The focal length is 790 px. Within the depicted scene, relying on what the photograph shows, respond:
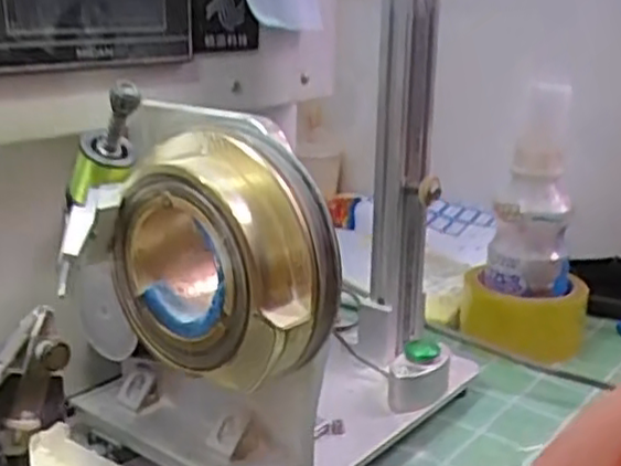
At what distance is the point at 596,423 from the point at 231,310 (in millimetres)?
185

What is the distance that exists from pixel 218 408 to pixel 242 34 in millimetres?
229

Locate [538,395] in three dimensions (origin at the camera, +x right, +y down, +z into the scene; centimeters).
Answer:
(15.9, 11.3, 54.6)

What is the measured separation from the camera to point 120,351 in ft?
1.41

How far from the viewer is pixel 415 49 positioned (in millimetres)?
498

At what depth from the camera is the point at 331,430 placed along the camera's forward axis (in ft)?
1.50

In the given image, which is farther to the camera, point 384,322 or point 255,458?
point 384,322

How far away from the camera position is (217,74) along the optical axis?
487 millimetres

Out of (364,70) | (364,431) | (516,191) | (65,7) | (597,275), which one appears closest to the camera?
(65,7)

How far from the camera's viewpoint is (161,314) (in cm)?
35.9

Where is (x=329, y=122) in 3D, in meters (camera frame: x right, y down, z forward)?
(0.021, -0.125, 0.884)

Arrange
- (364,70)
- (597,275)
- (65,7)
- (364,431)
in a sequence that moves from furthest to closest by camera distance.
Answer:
(364,70) > (597,275) > (364,431) > (65,7)

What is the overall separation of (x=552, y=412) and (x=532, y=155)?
7.72 inches

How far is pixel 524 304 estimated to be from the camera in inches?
23.57

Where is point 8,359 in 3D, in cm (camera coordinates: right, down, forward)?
(-11.0, 4.6, 28.6)

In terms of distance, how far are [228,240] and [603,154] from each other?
563mm

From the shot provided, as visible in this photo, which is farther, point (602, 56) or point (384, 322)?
point (602, 56)

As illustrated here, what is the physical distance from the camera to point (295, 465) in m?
0.39

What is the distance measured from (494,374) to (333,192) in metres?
0.45

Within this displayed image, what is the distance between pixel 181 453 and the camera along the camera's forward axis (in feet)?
1.29

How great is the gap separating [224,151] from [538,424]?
298 millimetres

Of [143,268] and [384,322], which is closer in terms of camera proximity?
[143,268]

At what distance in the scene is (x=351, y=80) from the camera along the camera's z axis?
0.81 metres
